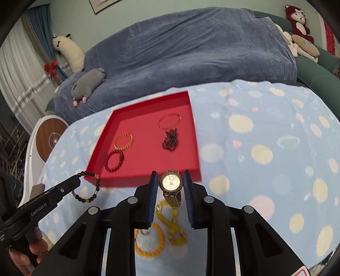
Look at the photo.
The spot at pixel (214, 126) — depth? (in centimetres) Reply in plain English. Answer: Seen from the camera, the spot at pixel (214, 126) lies at a depth of 29.3 centimetres.
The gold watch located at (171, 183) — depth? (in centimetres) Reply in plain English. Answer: Seen from the camera, the gold watch located at (171, 183) lies at a depth of 11.0 centimetres.
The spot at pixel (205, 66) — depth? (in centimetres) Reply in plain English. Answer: Seen from the camera, the spot at pixel (205, 66) lies at a depth of 74.2 centimetres.
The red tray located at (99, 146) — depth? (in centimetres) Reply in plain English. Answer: Seen from the camera, the red tray located at (99, 146) lies at a depth of 30.7 centimetres.
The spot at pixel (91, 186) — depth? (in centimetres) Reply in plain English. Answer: Seen from the camera, the spot at pixel (91, 186) lies at a depth of 27.5 centimetres.
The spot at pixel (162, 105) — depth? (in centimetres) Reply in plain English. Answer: Seen from the camera, the spot at pixel (162, 105) lies at a depth of 37.8 centimetres.
